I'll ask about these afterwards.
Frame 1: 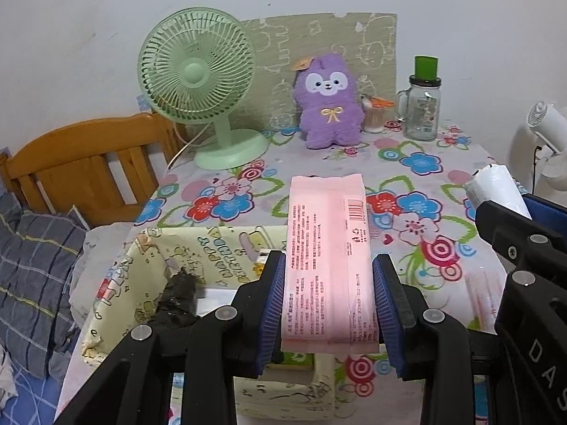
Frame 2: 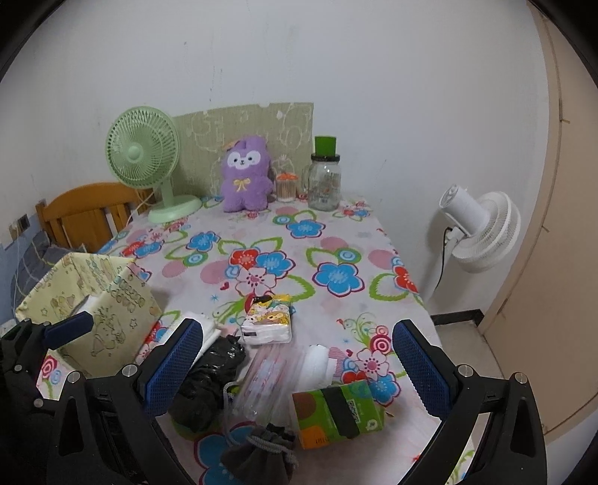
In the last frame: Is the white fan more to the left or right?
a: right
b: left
a
